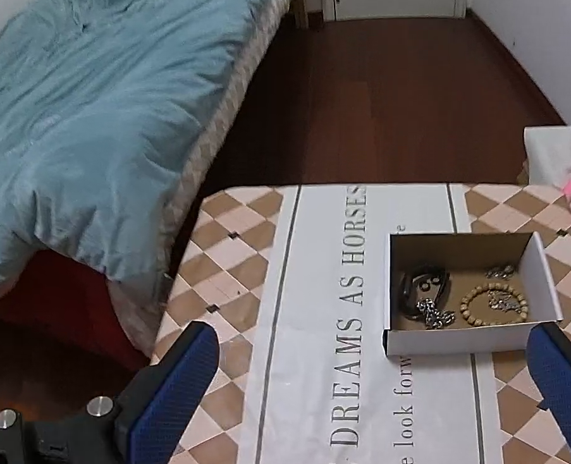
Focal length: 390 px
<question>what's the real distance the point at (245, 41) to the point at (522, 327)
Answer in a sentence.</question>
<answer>The distance separating the point at (245, 41) and the point at (522, 327) is roughly 95.5 cm.</answer>
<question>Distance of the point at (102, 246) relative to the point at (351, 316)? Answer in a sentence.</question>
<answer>distance from the point at (351, 316) to the point at (102, 246) is roughly 34.5 cm</answer>
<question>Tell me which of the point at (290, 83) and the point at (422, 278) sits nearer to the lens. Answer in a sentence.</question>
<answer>Between the point at (290, 83) and the point at (422, 278), the one that comes first in depth is the point at (422, 278).</answer>
